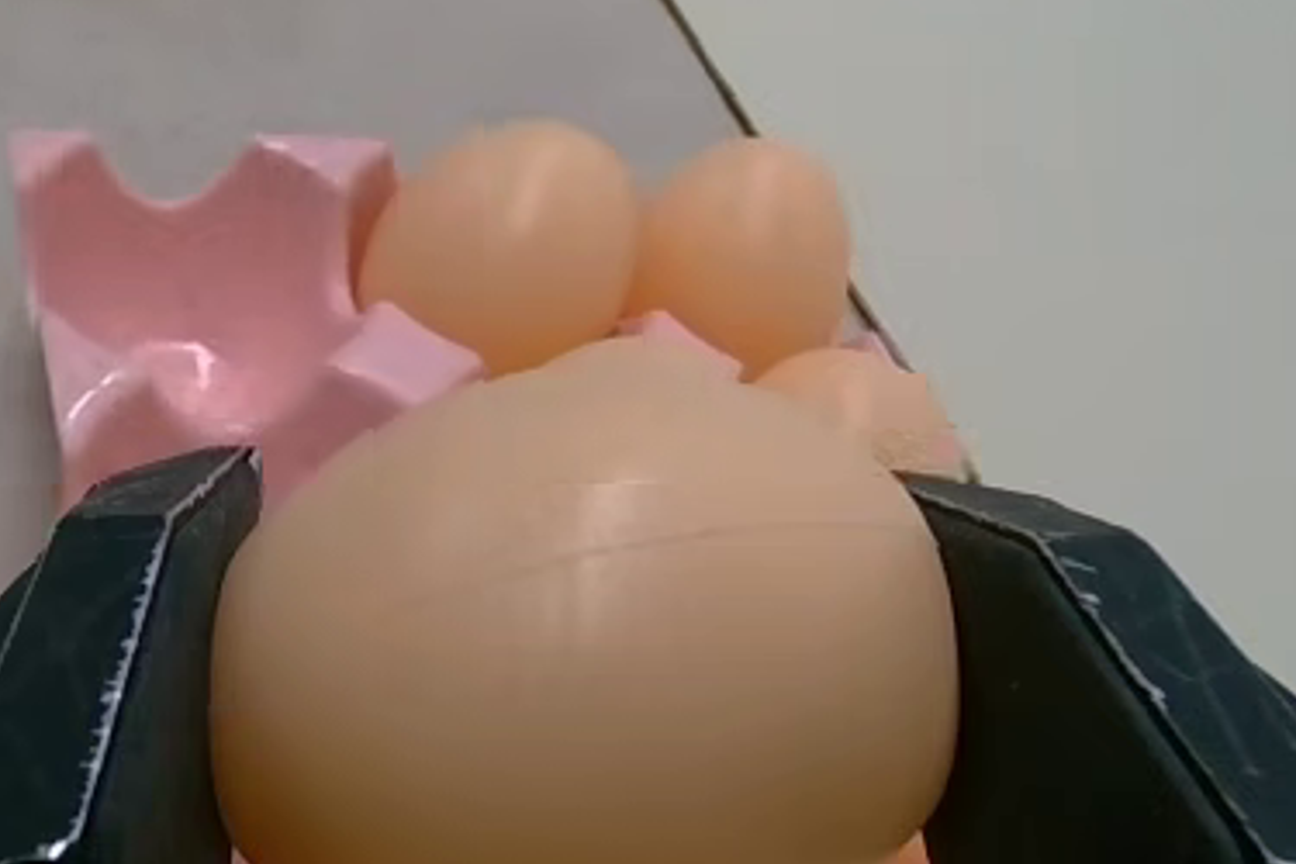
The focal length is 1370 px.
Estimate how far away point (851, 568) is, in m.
0.079
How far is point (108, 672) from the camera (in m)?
0.068
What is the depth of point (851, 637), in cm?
7.8
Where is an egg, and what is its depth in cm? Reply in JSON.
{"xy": [502, 247], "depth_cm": 19.4}
